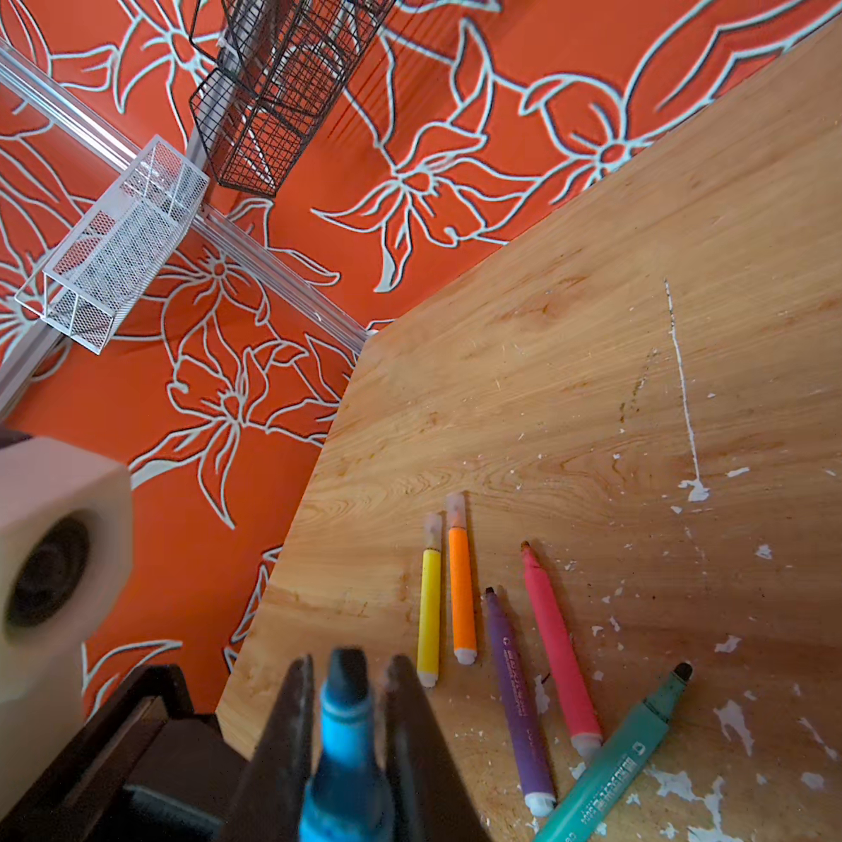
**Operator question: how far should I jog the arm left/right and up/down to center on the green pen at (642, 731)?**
13.6 cm to the right, 13.4 cm down.

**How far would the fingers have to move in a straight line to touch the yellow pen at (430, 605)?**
30.4 cm.

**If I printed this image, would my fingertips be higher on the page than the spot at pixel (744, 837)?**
Yes.

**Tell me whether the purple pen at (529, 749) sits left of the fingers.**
No.

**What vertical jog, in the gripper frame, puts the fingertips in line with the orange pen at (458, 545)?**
17.7 cm down.

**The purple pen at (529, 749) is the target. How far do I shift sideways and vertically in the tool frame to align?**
9.8 cm to the right, 18.0 cm down.

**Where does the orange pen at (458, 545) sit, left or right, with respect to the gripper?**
Right.

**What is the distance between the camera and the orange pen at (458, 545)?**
38.5 cm.

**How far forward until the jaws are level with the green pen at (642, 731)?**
6.9 cm.

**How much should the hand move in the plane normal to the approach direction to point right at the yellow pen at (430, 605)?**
6.6 cm to the right, 21.1 cm down.

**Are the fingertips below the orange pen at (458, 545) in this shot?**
Yes.

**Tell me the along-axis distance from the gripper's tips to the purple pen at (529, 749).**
8.9 cm.

